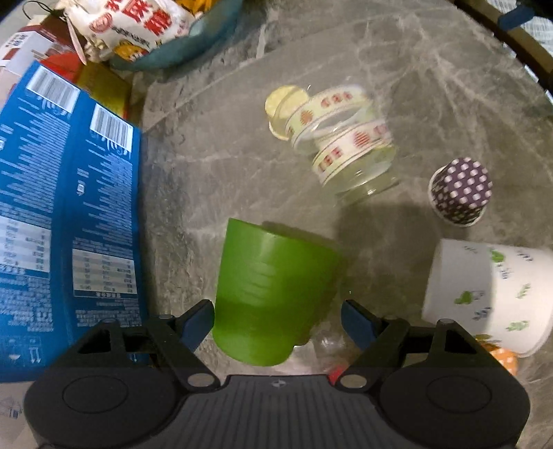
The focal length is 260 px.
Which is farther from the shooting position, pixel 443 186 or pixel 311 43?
pixel 311 43

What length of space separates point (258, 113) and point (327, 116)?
12.1 cm

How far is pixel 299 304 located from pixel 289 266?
0.077 feet

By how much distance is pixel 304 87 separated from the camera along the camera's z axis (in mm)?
219

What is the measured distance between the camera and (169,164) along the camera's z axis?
26.4cm

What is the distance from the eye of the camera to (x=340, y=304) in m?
0.178

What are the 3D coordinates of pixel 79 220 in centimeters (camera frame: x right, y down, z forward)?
(-17.8, -2.1, 18.4)

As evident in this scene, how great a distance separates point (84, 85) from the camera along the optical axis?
22.3 centimetres

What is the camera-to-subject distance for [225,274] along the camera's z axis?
0.144 metres

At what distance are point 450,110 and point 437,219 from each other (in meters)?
0.106

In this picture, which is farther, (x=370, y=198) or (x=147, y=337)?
(x=370, y=198)

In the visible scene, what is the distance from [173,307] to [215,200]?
109mm

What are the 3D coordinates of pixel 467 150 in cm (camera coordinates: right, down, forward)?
(15.7, -7.7, 15.7)

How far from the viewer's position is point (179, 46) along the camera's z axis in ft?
0.762

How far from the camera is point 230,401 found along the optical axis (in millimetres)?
52

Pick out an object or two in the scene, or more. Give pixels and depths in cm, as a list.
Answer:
- purple dotted cup (459, 192): 13.2 cm
- white paper cup (484, 296): 9.7 cm
- grey marble table (431, 86): 17.4 cm
- green plastic cup (272, 294): 13.2 cm

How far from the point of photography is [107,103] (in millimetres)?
267

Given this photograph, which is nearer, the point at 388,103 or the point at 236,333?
the point at 236,333
